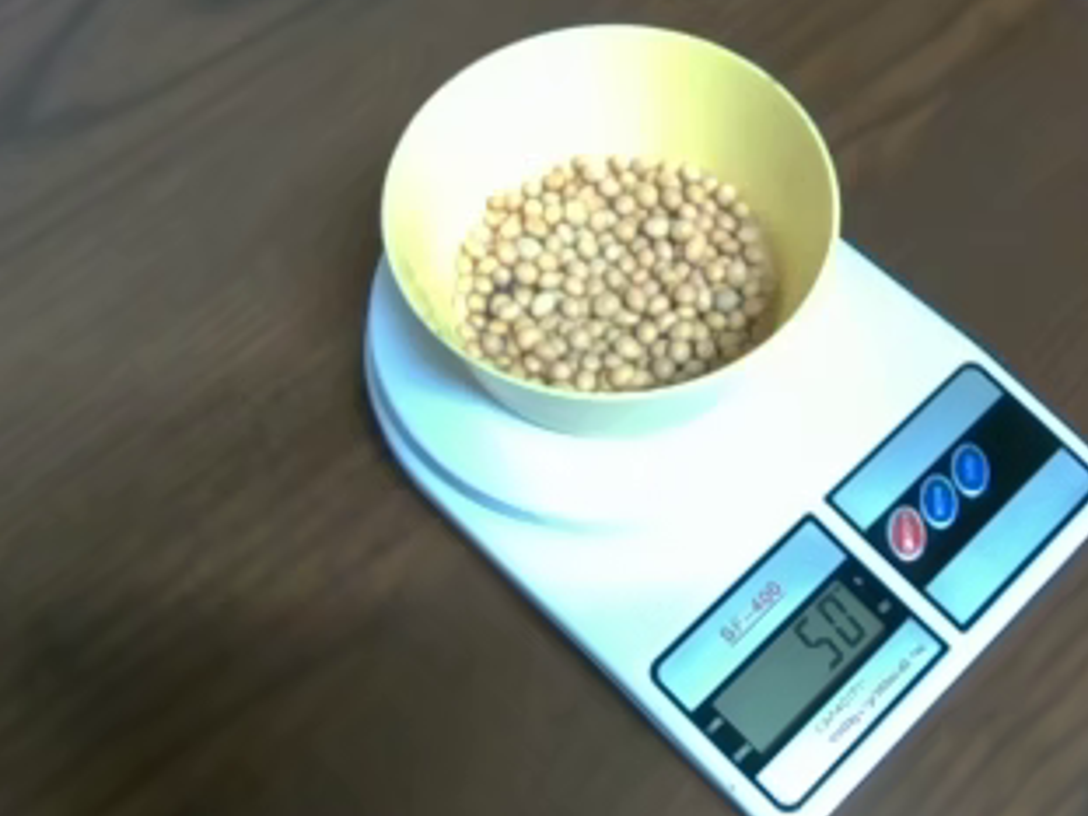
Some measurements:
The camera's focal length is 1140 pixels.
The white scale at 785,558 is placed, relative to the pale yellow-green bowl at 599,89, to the right in this shot.
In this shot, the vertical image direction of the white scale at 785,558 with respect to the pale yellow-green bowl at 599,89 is down.
